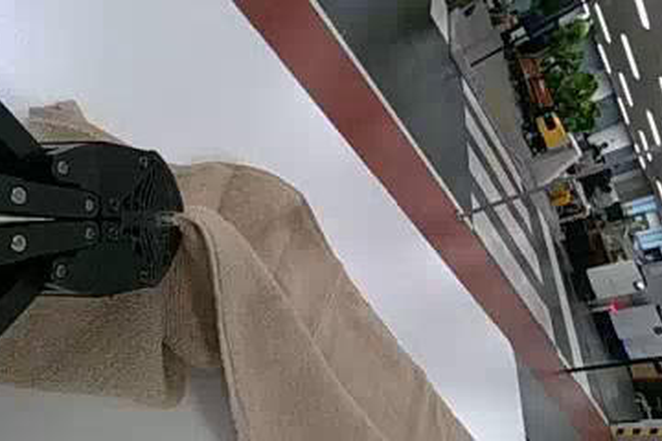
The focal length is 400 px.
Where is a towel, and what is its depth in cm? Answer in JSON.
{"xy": [254, 315], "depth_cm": 29.7}
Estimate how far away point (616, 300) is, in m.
7.507
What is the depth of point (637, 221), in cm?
697.2
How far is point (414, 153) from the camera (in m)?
3.281
